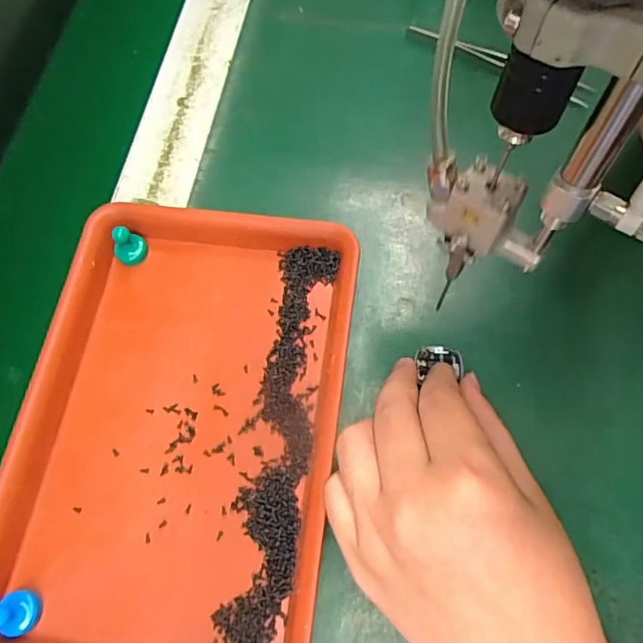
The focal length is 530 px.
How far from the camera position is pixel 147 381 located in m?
0.287

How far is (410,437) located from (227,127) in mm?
241

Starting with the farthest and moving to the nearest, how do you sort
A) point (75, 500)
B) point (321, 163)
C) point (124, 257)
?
point (321, 163), point (124, 257), point (75, 500)

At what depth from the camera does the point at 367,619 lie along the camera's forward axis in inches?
9.54

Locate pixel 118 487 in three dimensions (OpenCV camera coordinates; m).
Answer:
(-0.101, 0.083, 0.267)

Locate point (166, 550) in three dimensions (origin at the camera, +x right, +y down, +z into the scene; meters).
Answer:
(-0.074, 0.110, 0.255)

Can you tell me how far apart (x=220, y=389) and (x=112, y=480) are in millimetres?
69

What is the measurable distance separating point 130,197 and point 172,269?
62mm

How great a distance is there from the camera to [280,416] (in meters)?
0.276

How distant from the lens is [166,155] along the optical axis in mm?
349

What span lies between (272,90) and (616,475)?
306 mm

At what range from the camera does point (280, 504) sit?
0.847ft

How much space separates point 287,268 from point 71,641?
0.210m

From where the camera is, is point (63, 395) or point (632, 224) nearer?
point (632, 224)

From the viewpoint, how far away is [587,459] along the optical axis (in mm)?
261

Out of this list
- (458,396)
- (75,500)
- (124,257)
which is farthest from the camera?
(124,257)

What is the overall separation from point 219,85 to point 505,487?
0.318 m

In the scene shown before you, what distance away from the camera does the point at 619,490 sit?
0.254 m

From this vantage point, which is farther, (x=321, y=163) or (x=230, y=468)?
(x=321, y=163)

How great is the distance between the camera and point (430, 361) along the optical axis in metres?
0.277

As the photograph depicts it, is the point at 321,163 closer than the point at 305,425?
No

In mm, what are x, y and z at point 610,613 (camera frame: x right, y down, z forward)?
(128, 129, 235)

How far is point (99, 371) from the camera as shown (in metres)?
0.289
